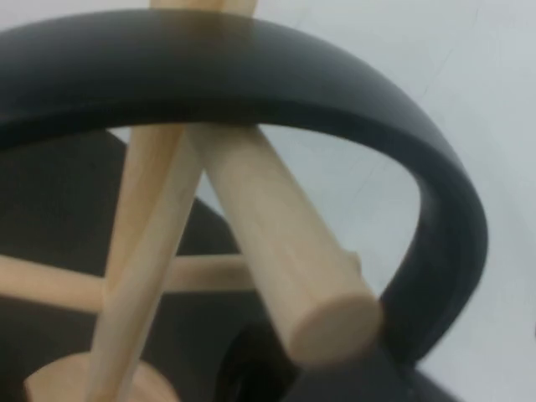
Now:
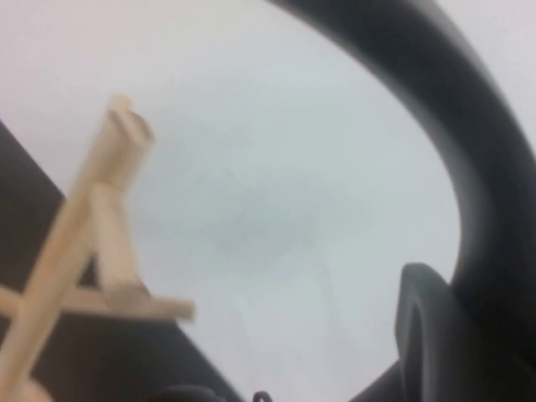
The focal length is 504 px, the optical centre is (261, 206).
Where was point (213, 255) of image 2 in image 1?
[308, 180]
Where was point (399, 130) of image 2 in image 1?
out of view
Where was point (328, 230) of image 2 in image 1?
[446, 116]
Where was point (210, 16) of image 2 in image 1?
out of view
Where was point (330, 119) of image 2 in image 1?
out of view
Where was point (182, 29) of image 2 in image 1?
out of view
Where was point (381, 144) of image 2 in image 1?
out of view
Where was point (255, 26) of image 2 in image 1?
out of view
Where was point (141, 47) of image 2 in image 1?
out of view
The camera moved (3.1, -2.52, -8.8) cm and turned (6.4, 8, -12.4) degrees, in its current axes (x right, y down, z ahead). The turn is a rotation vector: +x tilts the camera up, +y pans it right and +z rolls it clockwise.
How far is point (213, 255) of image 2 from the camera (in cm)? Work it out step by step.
Same point in image 1: (308, 180)
Lens distortion: small
Without the rotation = (308, 180) rotated by (-6.4, -8, 12.4) degrees = (236, 239)
Disparity in x = 236 - 213 = 23 px
Pixels from centre = 236 - 261 = -25 px
Depth = (focal length × move right - pixels from centre × move ahead) / disparity = (504 × 3.1 - (-25) × (-8.8)) / 23 = (1562.4 - 220) / 23 = 1342.4 / 23 = 58.4 cm
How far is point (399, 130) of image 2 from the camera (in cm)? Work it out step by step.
Same point in image 1: out of view, so can't triangulate
Estimated depth ≈ 53.1 cm
